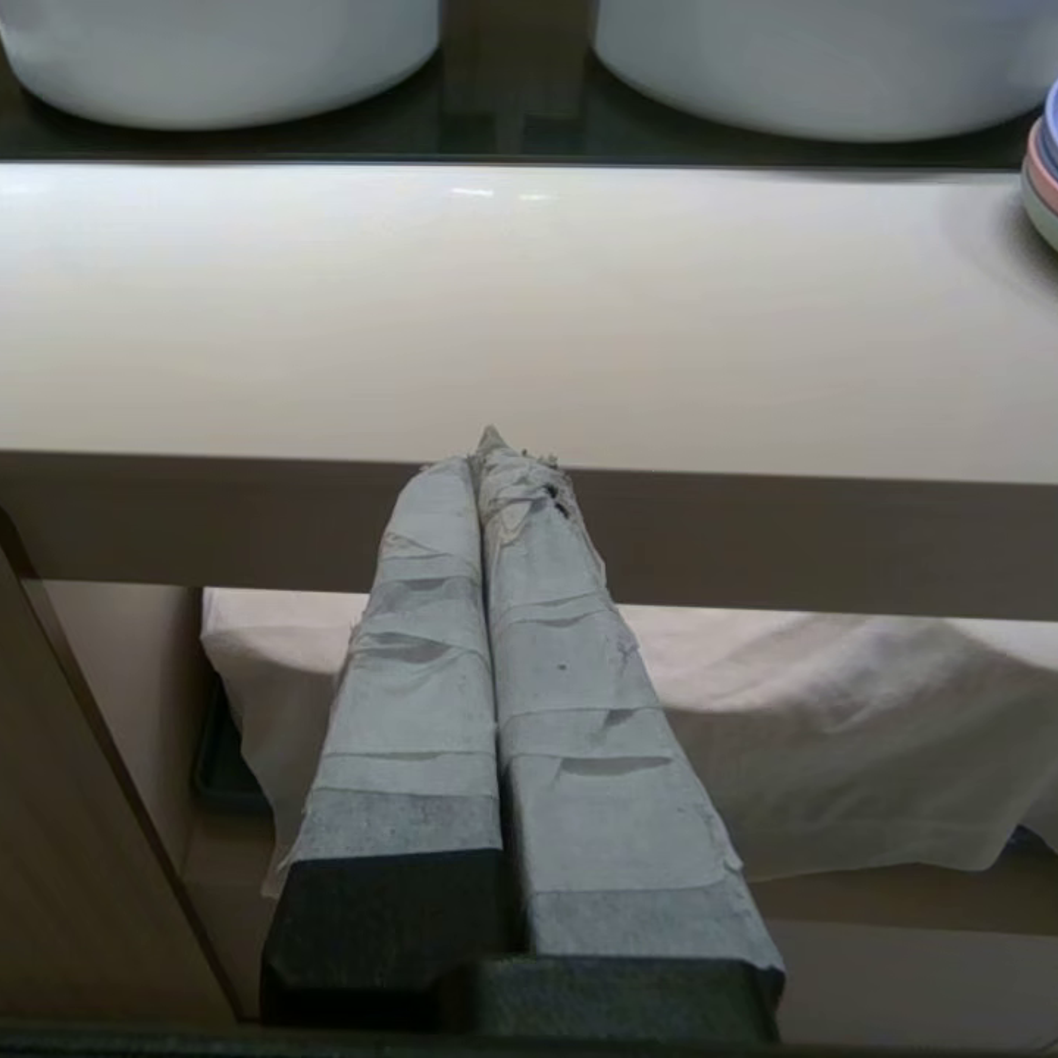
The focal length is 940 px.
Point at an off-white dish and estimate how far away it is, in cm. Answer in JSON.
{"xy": [150, 63], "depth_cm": 57.0}
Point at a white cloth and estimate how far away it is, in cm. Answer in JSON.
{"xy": [895, 736], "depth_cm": 67.5}
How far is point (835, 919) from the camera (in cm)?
76.0
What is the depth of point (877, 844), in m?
0.745
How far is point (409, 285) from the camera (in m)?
0.485
